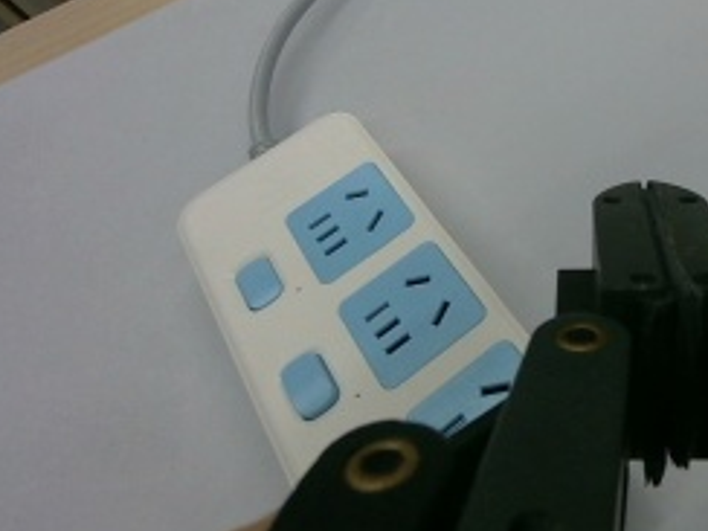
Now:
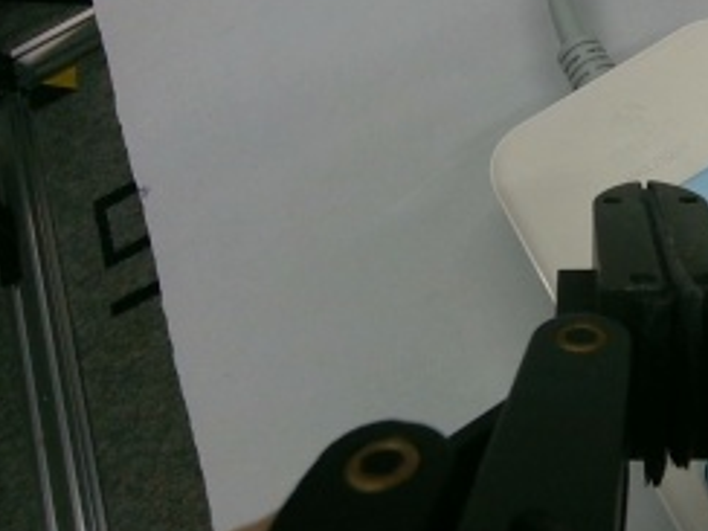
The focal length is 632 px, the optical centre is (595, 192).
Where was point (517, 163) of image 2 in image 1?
[197, 213]
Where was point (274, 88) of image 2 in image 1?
[60, 210]
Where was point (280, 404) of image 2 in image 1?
[10, 437]
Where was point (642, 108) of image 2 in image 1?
[283, 169]
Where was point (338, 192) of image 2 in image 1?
[94, 273]
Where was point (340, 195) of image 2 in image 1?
[96, 275]
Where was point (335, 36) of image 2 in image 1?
[114, 170]
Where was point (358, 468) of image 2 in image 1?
on the gripper
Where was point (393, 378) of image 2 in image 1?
[109, 397]
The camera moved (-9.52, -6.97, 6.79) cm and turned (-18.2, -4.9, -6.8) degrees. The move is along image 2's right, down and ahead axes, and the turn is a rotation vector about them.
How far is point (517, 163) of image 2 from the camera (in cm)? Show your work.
Match in image 1: (197, 213)
Lens distortion: small
Without the rotation = (197, 213) rotated by (18.2, 4.9, 6.8) degrees = (263, -34)
Parallax in x = 263 - 517 = -254 px
Pixels from centre = 263 - 595 = -332 px
Depth = (focal length × move right - pixels from centre × move ahead) / parallax = (632 × (-9.52) - (-332) × 6.79) / (-254) = (-6016.64 - (-2254.28)) / (-254) = -3762.36 / (-254) = 14.8 cm
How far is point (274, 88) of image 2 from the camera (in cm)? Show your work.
Match in image 1: (60, 210)
Lens distortion: small
Without the rotation = (60, 210) rotated by (18.2, 4.9, 6.8) degrees = (133, -51)
Parallax in x = 133 - 274 = -141 px
Pixels from centre = 133 - 595 = -462 px
Depth = (focal length × move right - pixels from centre × move ahead) / parallax = (632 × (-9.52) - (-462) × 6.79) / (-141) = (-6016.64 - (-3136.98)) / (-141) = -2879.66 / (-141) = 20.4 cm
